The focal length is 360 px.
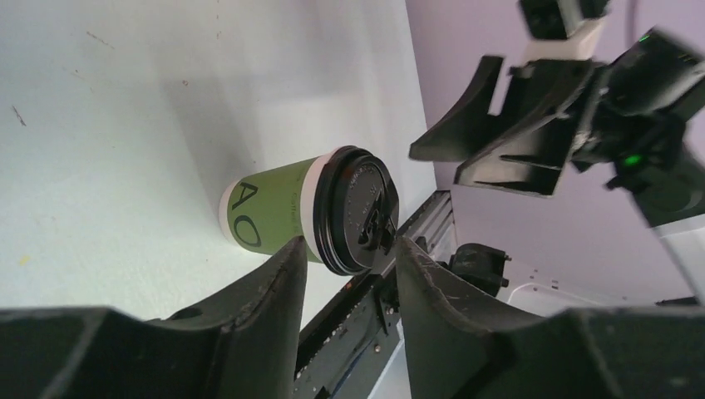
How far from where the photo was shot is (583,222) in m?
0.709

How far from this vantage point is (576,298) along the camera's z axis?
1.510 ft

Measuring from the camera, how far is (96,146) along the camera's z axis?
21.4 cm

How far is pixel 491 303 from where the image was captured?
0.257 feet

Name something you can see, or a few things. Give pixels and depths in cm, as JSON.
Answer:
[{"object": "lid", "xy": [359, 209], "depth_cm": 23.6}, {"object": "cup", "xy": [278, 212], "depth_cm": 23.9}]

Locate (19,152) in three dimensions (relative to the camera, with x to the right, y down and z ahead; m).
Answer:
(-0.173, -0.025, 0.183)

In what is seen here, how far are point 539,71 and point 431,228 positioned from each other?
450 millimetres

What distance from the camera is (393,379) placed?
52.6 cm

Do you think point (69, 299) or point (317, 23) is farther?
point (317, 23)

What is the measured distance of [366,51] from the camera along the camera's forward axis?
519mm

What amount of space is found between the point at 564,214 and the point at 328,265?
2.193ft

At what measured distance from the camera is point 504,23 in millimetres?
662

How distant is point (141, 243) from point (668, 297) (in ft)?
2.891

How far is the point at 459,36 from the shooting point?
70.6cm

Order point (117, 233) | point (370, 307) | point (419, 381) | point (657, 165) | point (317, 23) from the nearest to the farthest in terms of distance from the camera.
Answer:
point (419, 381)
point (117, 233)
point (657, 165)
point (317, 23)
point (370, 307)

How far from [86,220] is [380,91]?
43.6cm

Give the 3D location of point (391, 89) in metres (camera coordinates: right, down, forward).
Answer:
(0.060, -0.183, 0.584)

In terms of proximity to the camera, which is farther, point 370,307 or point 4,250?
point 370,307
